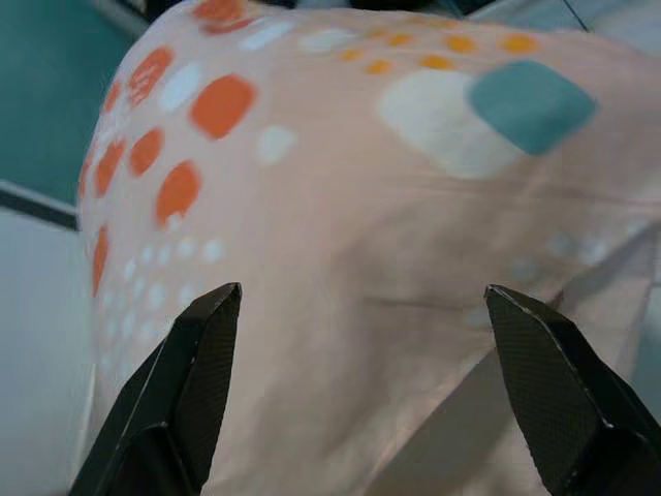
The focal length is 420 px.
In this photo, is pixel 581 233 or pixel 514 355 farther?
pixel 581 233

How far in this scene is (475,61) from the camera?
0.772 feet

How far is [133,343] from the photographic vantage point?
0.864 feet

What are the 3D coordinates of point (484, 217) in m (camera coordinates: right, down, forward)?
(0.080, -0.018, 0.216)

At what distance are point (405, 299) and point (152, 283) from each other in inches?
6.37

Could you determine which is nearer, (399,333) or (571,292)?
(399,333)

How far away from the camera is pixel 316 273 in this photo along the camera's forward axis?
0.710ft

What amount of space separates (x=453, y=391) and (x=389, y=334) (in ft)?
0.181

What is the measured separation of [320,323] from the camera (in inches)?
8.43

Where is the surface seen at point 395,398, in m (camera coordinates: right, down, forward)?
(0.036, 0.079, 0.228)

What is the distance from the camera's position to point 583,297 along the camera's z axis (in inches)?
9.98

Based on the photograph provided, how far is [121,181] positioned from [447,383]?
0.969 feet

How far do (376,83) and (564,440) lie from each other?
21.6cm

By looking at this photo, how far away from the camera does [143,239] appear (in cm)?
29.5

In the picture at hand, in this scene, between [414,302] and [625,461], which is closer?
[625,461]

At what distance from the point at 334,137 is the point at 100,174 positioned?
0.870 feet

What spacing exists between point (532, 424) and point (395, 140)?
0.549ft

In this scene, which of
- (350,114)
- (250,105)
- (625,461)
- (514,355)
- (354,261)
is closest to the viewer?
(625,461)

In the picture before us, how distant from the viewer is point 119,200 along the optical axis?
1.113 ft

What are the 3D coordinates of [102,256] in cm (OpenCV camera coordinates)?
(-18.0, 0.4, 33.6)

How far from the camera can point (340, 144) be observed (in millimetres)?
234

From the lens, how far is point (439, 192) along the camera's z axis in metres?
0.216

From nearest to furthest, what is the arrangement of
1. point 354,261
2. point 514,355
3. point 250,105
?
point 514,355 < point 354,261 < point 250,105
